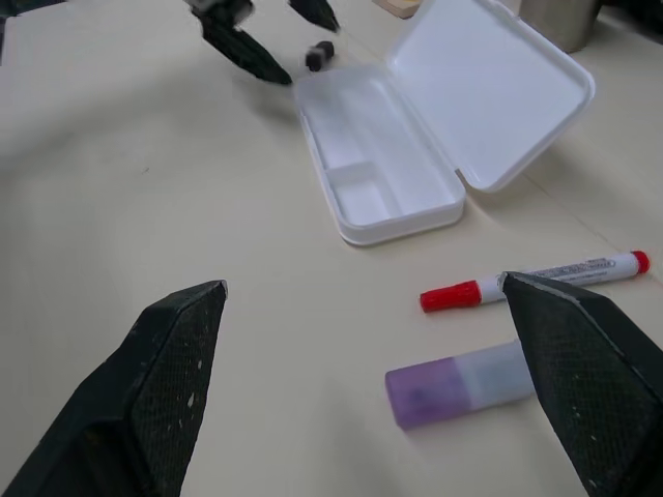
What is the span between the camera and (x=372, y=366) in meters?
0.225

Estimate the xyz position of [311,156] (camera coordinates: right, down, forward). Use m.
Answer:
(-0.013, -0.077, 0.331)

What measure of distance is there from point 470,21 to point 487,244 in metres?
0.174

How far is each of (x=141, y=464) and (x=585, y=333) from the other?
75 mm

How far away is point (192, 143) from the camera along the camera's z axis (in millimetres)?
359

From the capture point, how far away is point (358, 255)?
0.886 feet

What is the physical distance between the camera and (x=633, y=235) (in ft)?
0.868

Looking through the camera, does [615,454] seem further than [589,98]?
No

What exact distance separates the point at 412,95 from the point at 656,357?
336 mm

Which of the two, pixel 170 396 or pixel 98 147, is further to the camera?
pixel 98 147

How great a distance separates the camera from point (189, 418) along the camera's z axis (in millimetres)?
76

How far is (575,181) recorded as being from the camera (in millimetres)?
295

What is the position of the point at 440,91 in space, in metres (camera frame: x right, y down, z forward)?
(0.091, -0.128, 0.324)

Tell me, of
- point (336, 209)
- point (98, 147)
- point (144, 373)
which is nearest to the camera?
point (144, 373)

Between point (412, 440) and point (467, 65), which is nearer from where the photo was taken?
point (412, 440)

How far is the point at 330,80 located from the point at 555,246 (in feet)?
0.850

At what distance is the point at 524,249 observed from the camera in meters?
0.263

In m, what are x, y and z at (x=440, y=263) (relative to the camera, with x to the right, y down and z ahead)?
(0.073, 0.008, 0.261)

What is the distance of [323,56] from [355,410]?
34.7cm

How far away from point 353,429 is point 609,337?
0.533 ft

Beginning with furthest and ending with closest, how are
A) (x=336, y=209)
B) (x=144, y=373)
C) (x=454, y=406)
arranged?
(x=336, y=209)
(x=454, y=406)
(x=144, y=373)

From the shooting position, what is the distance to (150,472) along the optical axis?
6.1 centimetres

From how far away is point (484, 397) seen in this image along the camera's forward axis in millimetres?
195
